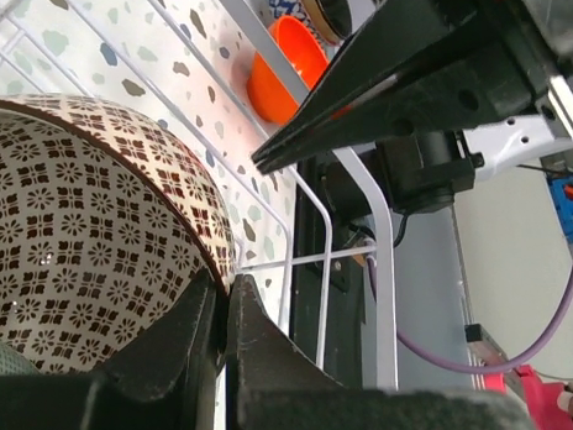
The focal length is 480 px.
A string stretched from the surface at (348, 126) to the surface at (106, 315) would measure 0.121 meters.
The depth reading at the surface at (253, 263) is 0.375 meters.
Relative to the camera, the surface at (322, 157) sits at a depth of 0.525 meters.
